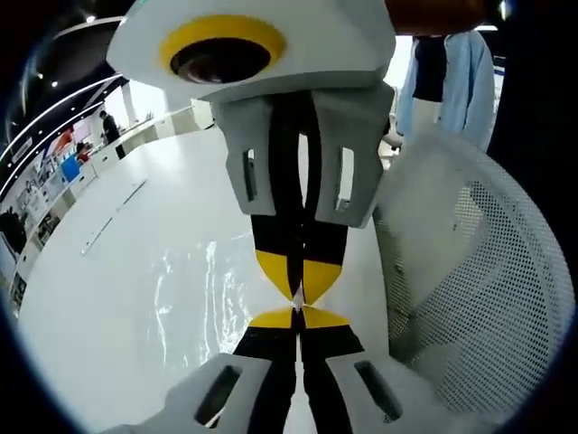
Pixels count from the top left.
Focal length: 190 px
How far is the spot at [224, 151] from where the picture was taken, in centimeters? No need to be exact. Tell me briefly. The camera is separated from the spot at [224, 151] by 51cm.
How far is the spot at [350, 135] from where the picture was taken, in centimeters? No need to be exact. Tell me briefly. The camera is separated from the spot at [350, 135] by 7cm.
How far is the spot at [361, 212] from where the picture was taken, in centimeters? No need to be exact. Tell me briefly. The camera is separated from the spot at [361, 212] by 8cm.
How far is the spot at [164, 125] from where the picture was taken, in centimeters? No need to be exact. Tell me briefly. The camera is separated from the spot at [164, 125] by 243cm.
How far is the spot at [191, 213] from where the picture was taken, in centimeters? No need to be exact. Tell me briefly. The camera is separated from the spot at [191, 213] by 30cm.
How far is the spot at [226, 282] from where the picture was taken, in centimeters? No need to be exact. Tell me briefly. The camera is separated from the spot at [226, 282] by 20cm.
